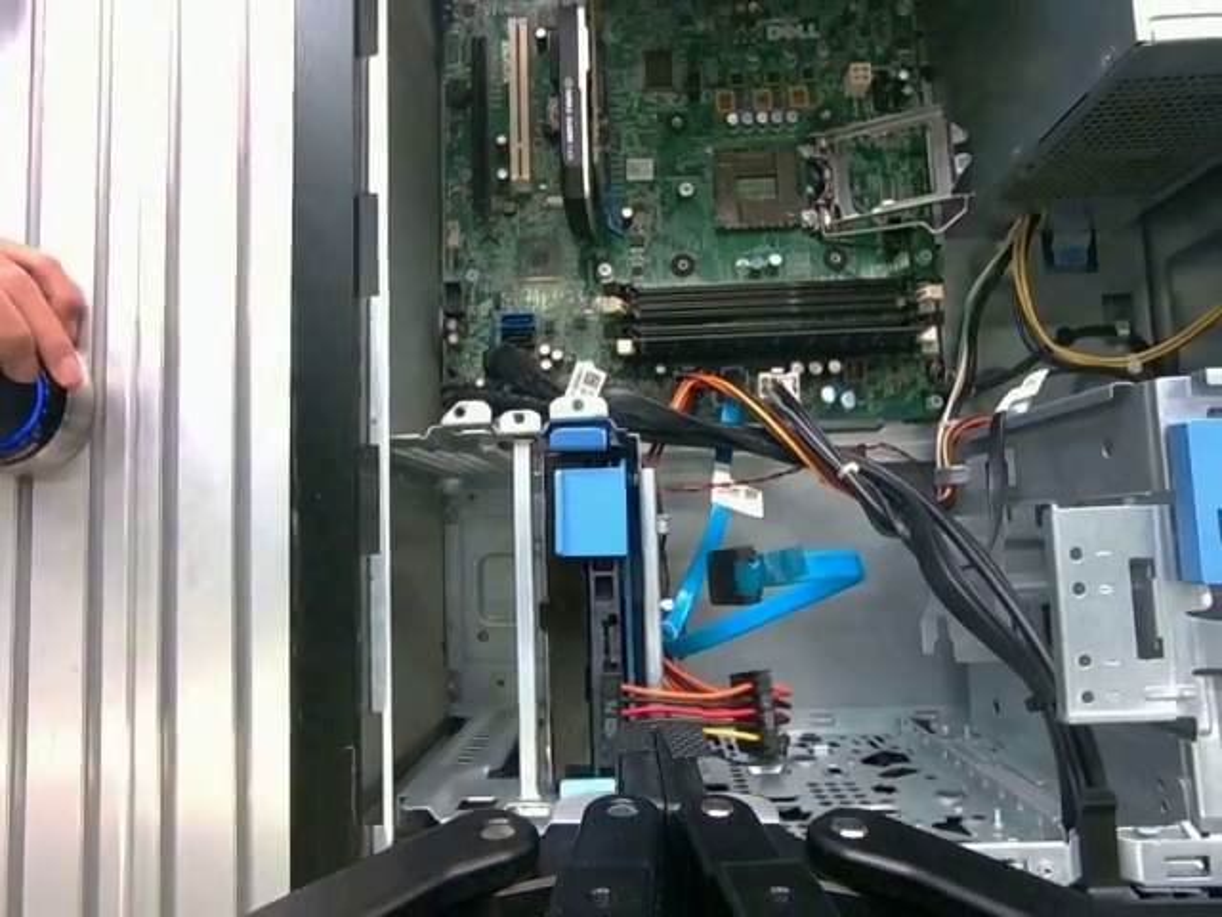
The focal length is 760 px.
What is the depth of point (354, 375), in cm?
21.8
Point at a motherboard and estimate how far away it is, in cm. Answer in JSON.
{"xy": [707, 186], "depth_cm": 37.9}
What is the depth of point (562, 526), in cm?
22.6
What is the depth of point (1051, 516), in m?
0.22
